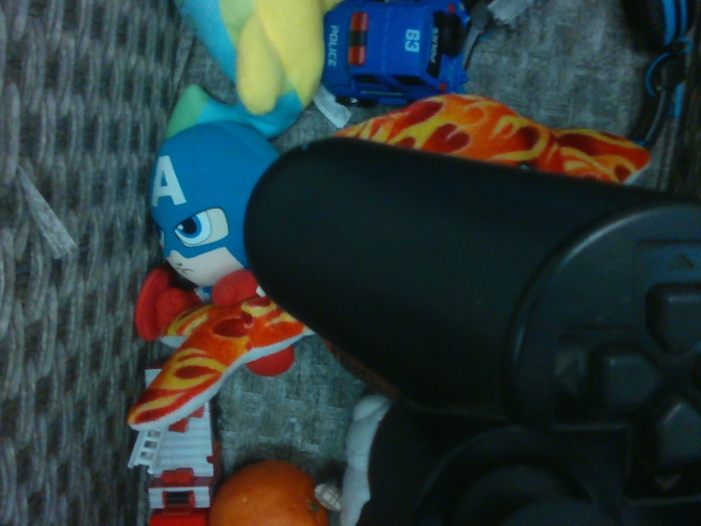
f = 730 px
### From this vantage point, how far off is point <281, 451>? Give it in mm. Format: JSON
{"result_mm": 467}

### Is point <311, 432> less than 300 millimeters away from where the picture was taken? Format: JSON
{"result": false}

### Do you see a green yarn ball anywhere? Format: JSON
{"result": false}

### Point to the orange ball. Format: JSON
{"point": [266, 510]}

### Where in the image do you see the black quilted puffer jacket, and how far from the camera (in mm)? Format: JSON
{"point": null, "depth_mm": null}

